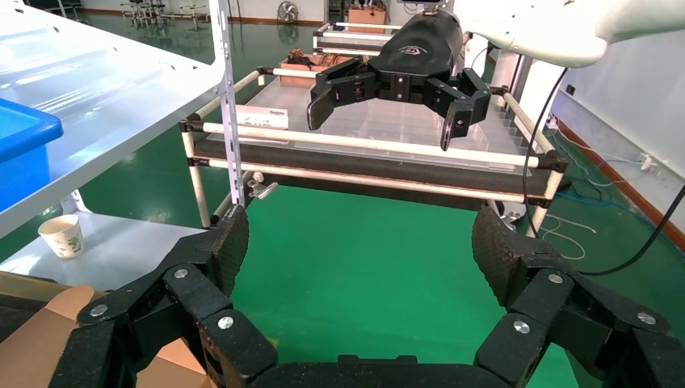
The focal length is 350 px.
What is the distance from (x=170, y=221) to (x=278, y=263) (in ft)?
5.251

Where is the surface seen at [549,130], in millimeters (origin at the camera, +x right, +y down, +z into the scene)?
(1889, -620, 3196)

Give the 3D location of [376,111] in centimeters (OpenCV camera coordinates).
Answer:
(12.1, -32.3, 130.4)

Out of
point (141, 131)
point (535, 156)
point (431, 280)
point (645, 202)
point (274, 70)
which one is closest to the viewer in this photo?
point (141, 131)

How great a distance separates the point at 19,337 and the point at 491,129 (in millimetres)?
1262

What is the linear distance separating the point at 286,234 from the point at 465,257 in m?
0.350

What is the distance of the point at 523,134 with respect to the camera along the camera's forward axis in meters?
1.190

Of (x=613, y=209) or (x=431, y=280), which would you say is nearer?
(x=431, y=280)

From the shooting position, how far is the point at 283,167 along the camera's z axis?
1029 mm

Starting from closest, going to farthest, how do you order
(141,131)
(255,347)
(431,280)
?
1. (255,347)
2. (141,131)
3. (431,280)

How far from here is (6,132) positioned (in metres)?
0.309

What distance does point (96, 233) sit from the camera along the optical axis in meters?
0.825

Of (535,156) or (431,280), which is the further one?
(535,156)

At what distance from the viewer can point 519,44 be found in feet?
1.698

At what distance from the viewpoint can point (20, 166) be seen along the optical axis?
29.9 cm

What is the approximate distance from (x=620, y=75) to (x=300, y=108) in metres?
2.752

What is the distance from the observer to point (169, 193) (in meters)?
2.193

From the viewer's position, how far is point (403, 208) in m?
0.795

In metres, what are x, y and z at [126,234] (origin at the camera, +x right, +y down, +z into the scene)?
(-0.514, 0.087, 0.827)

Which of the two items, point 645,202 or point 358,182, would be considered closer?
point 358,182

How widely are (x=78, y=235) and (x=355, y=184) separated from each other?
2.233 feet

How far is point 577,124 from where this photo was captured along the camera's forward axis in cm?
310.1

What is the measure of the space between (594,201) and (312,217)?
7.934 feet
